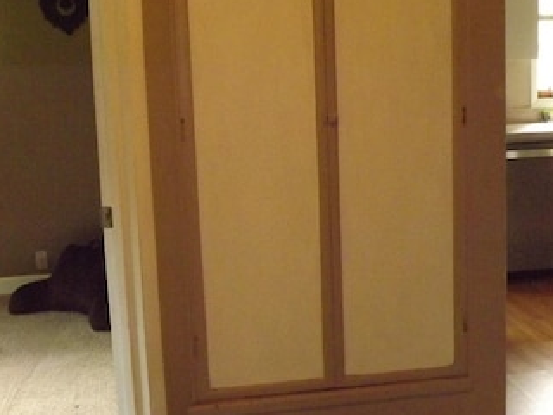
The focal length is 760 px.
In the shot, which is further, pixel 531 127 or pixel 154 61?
pixel 531 127

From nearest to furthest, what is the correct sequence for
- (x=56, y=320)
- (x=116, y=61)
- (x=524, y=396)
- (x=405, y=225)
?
(x=116, y=61) → (x=405, y=225) → (x=524, y=396) → (x=56, y=320)

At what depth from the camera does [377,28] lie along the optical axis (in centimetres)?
244

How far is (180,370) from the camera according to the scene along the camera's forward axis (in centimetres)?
249

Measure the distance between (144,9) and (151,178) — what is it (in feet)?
1.63

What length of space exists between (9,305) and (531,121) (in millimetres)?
3528

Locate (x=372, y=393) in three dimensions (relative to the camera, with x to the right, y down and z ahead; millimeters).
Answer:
(330, 635, 2647)

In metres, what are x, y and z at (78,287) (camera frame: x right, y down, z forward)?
(-1.13, 0.45, 4.38)

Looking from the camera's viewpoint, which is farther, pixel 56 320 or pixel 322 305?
pixel 56 320

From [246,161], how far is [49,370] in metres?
1.78

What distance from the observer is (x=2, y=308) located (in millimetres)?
4563

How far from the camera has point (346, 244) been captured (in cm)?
256

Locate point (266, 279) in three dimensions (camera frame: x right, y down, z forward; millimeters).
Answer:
(-31, 235, 2531)

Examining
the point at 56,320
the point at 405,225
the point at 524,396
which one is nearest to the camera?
the point at 405,225

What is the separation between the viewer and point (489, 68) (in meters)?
2.51

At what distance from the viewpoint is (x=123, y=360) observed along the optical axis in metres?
2.34

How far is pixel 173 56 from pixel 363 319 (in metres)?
1.09

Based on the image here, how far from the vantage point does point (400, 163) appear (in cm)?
254

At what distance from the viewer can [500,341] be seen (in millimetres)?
2692

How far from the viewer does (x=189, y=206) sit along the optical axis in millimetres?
2443

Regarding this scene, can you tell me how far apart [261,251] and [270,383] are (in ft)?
1.47

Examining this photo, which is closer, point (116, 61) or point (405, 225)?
point (116, 61)

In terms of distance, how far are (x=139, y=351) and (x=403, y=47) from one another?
1.28 m
